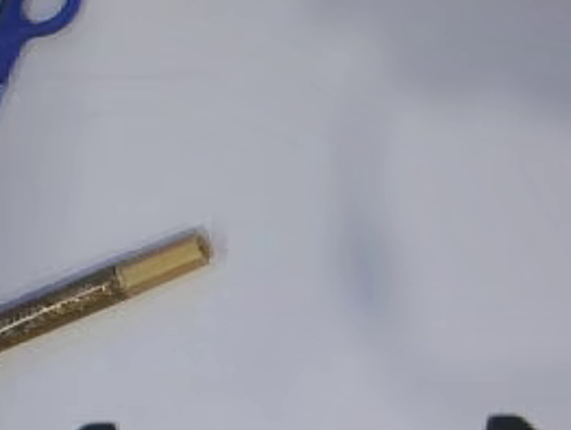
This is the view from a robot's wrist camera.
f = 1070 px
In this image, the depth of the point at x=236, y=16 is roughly 386 mm.
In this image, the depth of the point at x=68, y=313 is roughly 392 mm.
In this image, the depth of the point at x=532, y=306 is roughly 359 mm.
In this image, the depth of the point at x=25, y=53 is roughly 408 mm.
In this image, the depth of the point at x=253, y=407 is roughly 384 mm.
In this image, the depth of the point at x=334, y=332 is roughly 376 mm.
